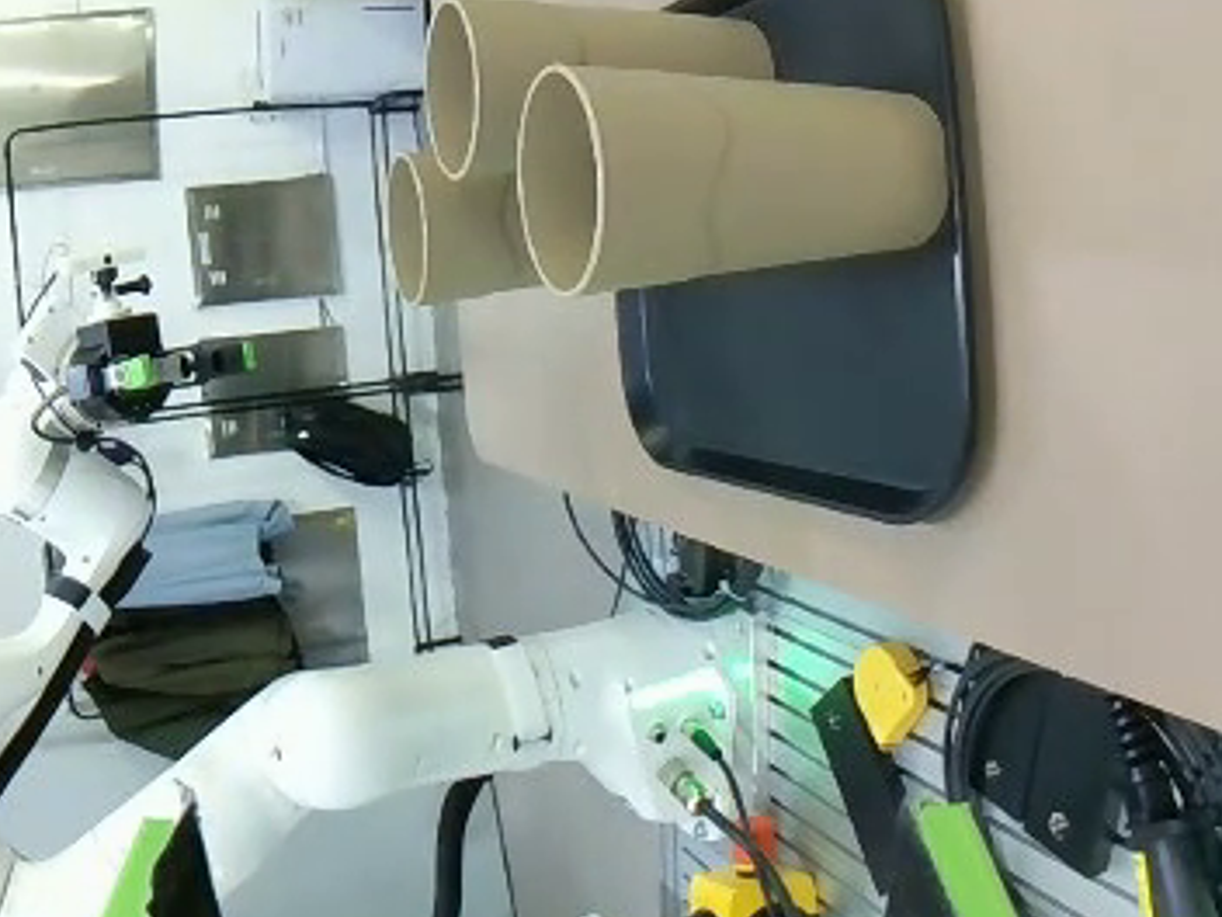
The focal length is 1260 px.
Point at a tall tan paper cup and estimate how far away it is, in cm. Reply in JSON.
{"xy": [654, 175], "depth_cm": 42.3}
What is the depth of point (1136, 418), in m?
0.402
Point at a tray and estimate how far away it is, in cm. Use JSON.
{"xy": [810, 383], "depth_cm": 60.3}
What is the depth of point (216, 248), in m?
4.199
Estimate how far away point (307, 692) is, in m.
0.930
